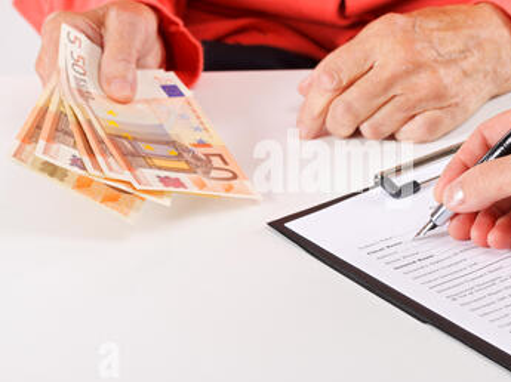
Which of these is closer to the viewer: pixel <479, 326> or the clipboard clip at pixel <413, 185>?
Pixel <479, 326>, it seems.

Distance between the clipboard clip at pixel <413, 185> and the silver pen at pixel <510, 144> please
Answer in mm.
My estimate is 80 millimetres.

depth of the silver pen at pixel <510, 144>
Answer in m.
About 0.730 metres.

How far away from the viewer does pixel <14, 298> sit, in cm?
Somewhere near 69.1 centimetres.

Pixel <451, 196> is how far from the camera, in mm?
About 713 millimetres from the camera.

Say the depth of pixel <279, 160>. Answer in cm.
82.9 centimetres.

